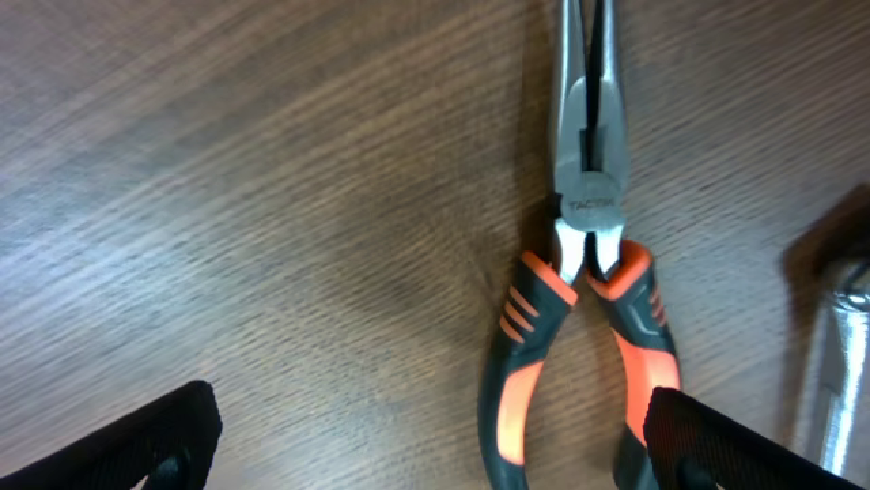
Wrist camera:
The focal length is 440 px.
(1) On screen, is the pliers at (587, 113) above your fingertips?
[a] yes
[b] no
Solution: a
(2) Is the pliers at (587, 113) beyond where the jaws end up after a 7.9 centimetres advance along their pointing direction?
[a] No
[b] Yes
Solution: a
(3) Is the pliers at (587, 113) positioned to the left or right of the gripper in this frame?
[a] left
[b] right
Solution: b
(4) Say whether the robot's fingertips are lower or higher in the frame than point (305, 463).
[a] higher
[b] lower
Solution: a
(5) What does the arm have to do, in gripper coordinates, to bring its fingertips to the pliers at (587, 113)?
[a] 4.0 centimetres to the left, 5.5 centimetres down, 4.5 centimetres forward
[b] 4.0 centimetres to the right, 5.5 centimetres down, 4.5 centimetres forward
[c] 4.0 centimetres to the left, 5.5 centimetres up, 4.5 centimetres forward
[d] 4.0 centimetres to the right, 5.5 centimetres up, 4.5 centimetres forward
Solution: d
